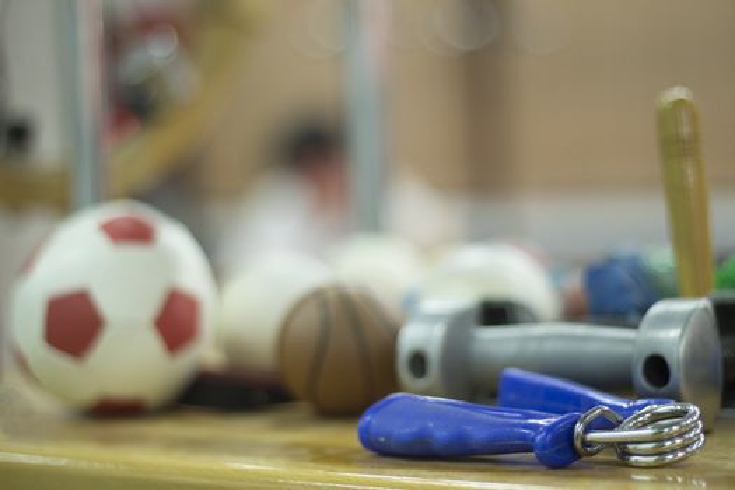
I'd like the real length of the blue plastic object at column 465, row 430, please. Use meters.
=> Looks like 0.098 m.
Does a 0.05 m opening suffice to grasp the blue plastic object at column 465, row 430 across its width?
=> Yes
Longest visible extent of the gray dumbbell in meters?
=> Roughly 0.167 m.
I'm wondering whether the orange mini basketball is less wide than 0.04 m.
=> No
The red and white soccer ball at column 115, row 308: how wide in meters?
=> I'd say 0.123 m.
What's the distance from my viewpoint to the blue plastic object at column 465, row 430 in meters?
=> I'd estimate 0.775 m.
